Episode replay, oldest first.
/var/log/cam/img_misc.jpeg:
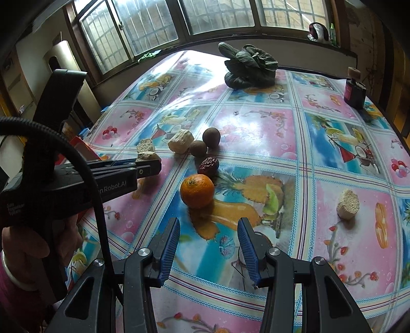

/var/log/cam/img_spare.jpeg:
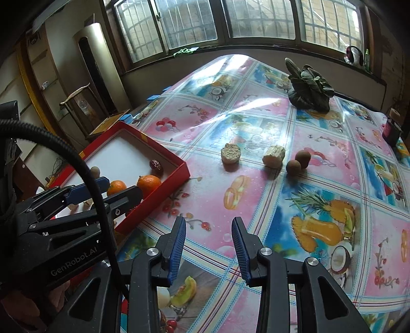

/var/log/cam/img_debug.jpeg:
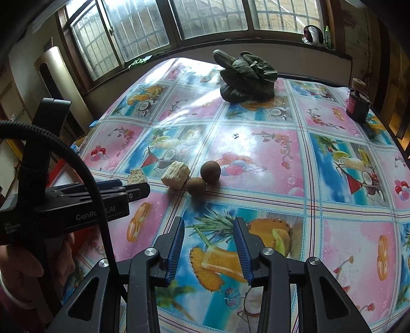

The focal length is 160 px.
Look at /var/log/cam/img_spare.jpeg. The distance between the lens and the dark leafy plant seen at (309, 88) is 27.5 cm.
